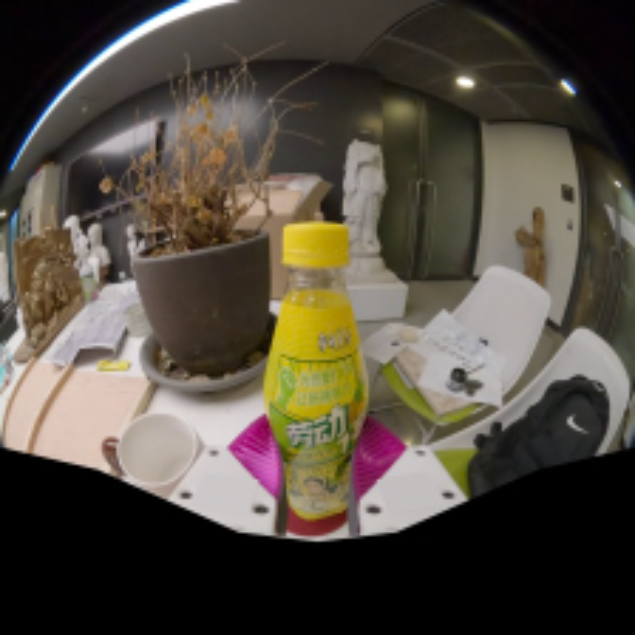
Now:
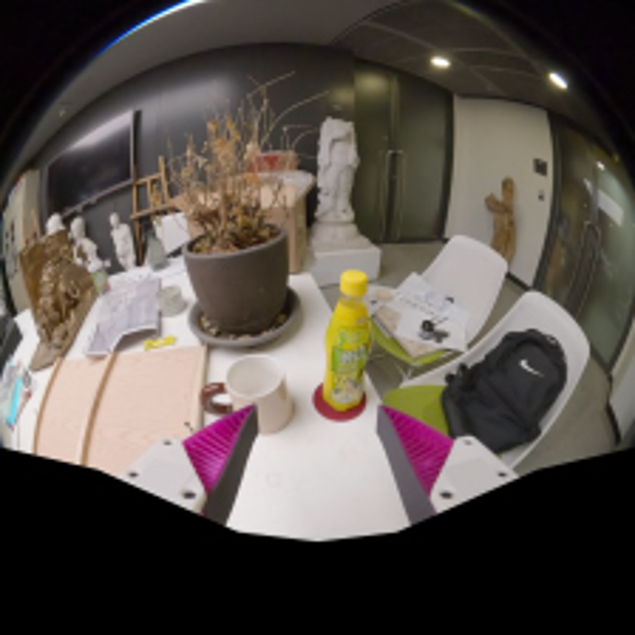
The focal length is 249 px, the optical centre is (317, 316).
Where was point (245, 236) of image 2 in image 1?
[203, 236]
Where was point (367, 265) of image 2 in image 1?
[392, 302]
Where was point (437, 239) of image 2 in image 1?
[467, 277]
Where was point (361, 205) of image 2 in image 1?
[389, 239]
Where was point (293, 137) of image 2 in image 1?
[319, 162]
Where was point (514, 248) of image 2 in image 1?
[544, 284]
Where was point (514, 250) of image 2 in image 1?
[544, 287]
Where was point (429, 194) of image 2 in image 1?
[459, 228]
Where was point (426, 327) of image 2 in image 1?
[457, 376]
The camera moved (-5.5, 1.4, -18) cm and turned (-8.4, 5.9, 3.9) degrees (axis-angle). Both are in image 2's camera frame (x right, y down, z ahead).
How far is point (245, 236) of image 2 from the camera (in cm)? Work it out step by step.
Same point in image 1: (203, 236)
Lens distortion: too large to triangulate
Depth: about 44.1 cm
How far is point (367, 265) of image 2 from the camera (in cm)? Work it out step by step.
Same point in image 1: (392, 302)
Lens distortion: small
With the camera's turn undone = (392, 302) rotated by (8.4, -5.9, -3.9) degrees = (364, 261)
Parallax in y = 261 - 265 = -4 px, too small to triangulate
Depth: about 227.0 cm
